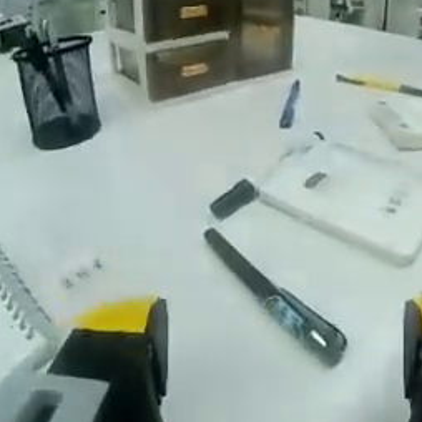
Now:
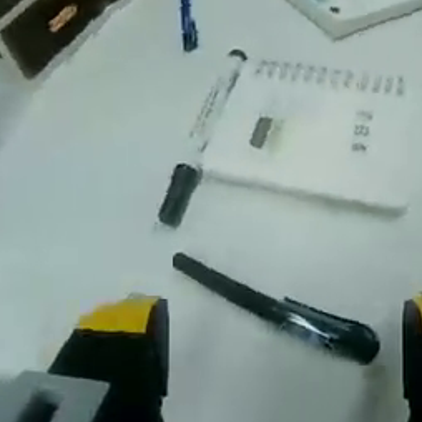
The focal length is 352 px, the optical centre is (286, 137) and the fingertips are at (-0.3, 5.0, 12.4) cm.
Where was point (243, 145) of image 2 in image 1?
[297, 184]
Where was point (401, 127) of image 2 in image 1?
out of view
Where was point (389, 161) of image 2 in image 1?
[411, 225]
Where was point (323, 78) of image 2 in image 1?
[378, 163]
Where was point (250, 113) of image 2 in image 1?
[311, 168]
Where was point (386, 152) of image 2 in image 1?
[411, 219]
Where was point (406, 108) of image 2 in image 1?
out of view
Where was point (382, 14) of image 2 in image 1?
out of view
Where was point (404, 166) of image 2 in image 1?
out of view
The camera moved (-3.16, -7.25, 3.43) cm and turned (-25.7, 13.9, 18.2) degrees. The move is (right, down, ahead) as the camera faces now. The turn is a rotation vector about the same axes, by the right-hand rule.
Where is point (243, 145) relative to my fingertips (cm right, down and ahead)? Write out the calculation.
Same point in image 1: (297, 184)
Lens distortion: small
Without the rotation = (297, 184) rotated by (25.7, -13.9, -18.2) degrees = (198, 32)
Shift in y = 32 - 145 = -113 px
Pixels from centre = 32 - 137 = -105 px
Depth = (focal length * move down - pixels from centre * move ahead) / shift = (352 * (-7.25) - (-105) * 3.43) / (-113) = (-2552 - (-360.15)) / (-113) = -2191.85 / (-113) = 19.4 cm
Right of the camera = (x - centre x) * depth / focal length = (243 - 286) * 19.4 / 352 = -2.4 cm
Down from the camera = (y - centre y) * depth / focal length = (145 - 137) * 19.4 / 352 = 0.4 cm
From the fingertips = (right, down, depth) - fingertips = (-2.4, 0.4, 19.4) - (-0.3, 5.0, 12.4) = (-2.1, -4.6, 7.0) cm
Between the fingers? no
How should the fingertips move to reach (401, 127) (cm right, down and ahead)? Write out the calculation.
Same point in image 1: out of view, so can't triangulate
Estimated depth ~ 19.5 cm
Right of the camera ~ 6.6 cm
Down from the camera ~ -0.6 cm
From the fingertips = (right, down, depth) - fingertips = (6.6, -0.6, 19.5) - (-0.3, 5.0, 12.4) = (6.9, -5.6, 7.1) cm
Between the fingers? no
